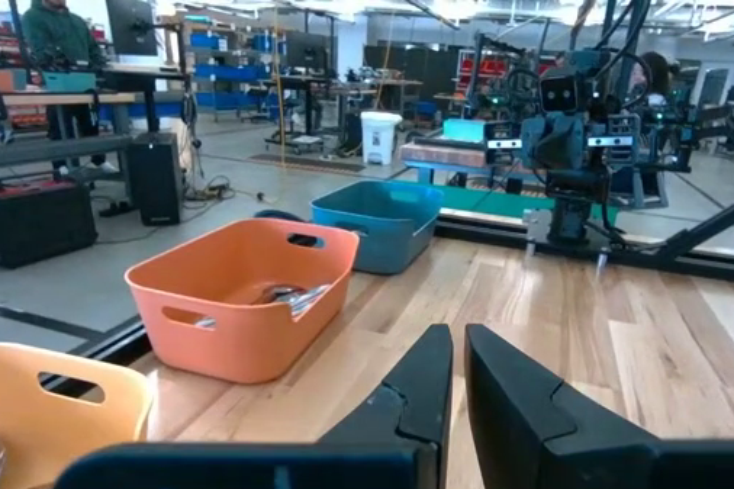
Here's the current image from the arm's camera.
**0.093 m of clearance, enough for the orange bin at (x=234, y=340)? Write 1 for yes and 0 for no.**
0

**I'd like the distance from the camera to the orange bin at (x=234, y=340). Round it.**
The image puts the orange bin at (x=234, y=340) at a depth of 0.35 m.

